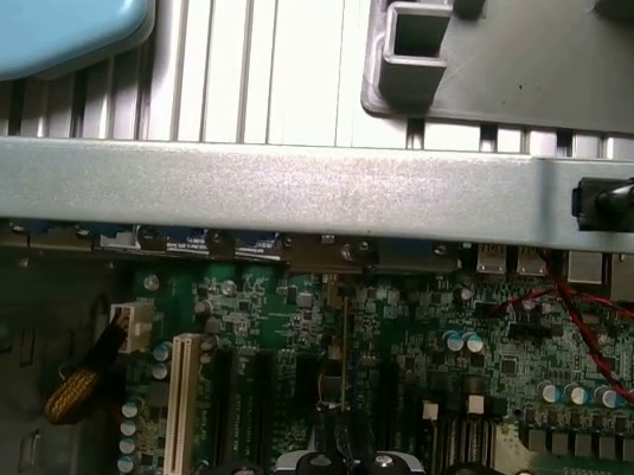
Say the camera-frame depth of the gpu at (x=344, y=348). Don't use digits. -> Twenty-three centimetres
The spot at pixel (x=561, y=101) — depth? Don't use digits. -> Twenty-five centimetres
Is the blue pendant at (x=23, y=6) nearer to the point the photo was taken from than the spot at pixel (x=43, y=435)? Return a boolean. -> False
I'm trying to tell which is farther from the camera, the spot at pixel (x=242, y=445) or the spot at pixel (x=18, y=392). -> The spot at pixel (x=242, y=445)
